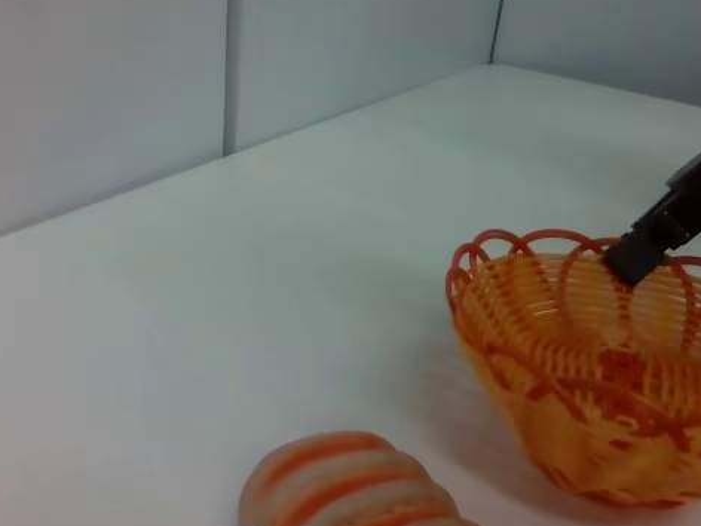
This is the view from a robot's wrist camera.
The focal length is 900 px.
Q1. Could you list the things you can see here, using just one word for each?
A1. Basket, gripper, table, wall

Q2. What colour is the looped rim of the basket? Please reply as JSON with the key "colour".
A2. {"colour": "red"}

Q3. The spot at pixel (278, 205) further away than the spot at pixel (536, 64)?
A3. Nope.

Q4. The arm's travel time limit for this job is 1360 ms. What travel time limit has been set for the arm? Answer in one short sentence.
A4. The arm's travel time limit is 1360 ms.

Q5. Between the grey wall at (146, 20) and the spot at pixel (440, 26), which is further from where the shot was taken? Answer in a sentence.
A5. The spot at pixel (440, 26), it's more distant.

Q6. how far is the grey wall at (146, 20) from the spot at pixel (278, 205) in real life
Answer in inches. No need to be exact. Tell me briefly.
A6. About 5 inches.

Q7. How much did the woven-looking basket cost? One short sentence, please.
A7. I can't tell the basket's price from a photo.

